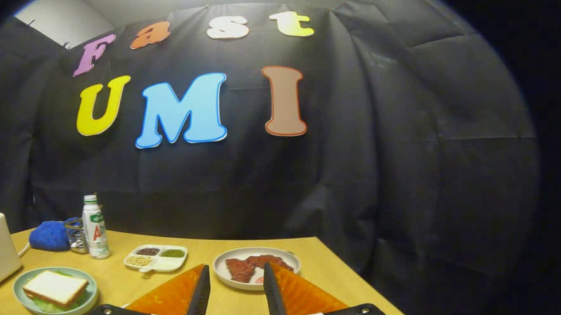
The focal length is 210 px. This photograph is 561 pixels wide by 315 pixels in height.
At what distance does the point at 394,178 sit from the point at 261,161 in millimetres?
467

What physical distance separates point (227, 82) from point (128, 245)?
72.8cm

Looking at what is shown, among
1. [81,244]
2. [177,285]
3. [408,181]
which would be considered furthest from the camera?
[408,181]

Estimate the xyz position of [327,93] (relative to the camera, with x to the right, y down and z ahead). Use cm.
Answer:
(18.2, -27.7, 73.4)

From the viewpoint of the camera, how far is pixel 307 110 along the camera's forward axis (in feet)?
2.351

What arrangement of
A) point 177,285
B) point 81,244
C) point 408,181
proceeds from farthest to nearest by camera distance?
point 408,181, point 81,244, point 177,285

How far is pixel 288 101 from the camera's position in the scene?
0.707 m

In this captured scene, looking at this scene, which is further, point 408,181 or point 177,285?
point 408,181

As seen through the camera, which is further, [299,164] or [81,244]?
[299,164]

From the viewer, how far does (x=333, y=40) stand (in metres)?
0.782

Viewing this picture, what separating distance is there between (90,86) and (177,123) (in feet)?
1.994

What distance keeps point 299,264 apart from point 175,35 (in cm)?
111.1

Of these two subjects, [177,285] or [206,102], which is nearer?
[177,285]

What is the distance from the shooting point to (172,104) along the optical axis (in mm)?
647

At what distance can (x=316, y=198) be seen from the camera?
68.9cm

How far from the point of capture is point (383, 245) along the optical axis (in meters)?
0.626

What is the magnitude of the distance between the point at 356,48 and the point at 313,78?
0.327 meters

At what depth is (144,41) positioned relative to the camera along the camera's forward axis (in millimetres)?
695

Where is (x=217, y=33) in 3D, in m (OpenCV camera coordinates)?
(-0.233, -0.648, 0.729)

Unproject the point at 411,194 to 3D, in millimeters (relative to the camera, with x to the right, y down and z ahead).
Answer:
(451, 120, 590)

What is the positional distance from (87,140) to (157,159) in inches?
15.81

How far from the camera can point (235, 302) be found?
10.81 inches

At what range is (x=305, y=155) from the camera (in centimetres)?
70.0
